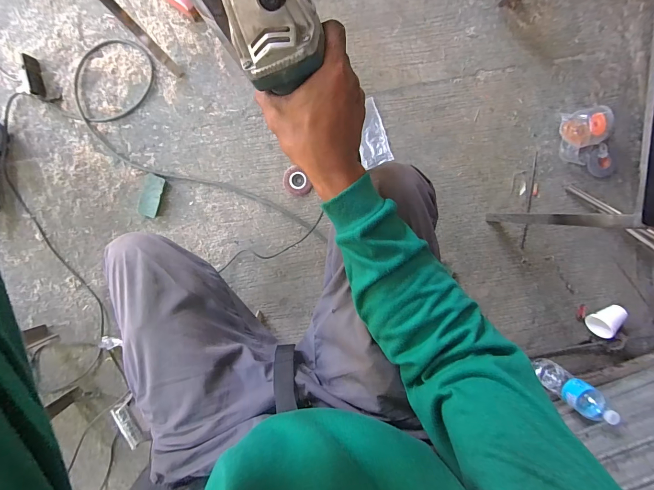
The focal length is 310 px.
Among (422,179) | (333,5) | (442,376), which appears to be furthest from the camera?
(333,5)

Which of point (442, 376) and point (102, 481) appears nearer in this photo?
point (442, 376)

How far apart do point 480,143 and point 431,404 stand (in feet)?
2.91

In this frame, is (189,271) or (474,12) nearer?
(189,271)

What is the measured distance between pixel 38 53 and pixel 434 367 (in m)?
1.33

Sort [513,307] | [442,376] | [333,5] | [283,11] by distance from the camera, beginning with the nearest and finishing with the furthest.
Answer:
[283,11], [442,376], [333,5], [513,307]

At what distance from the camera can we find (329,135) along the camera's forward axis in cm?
28.3

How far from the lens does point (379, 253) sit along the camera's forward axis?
0.31 meters

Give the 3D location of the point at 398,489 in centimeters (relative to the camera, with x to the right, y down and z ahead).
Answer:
(5.8, 19.9, 25.1)

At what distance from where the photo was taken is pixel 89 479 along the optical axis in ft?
3.38

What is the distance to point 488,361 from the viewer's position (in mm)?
292

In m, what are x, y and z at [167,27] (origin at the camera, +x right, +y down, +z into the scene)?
(-0.468, -0.641, 0.909)

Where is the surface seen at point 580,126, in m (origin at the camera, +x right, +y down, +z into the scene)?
(0.728, -0.340, 0.888)

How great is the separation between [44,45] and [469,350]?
4.420 ft

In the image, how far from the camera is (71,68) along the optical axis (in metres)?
0.92

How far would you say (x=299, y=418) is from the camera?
365mm

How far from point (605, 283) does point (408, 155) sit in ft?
2.58

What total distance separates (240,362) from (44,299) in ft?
2.93

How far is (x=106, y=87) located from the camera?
3.033 feet

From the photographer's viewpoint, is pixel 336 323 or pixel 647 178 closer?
pixel 336 323

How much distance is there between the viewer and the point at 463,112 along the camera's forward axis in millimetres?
944

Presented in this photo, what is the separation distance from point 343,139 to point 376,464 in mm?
300

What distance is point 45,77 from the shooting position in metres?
0.92
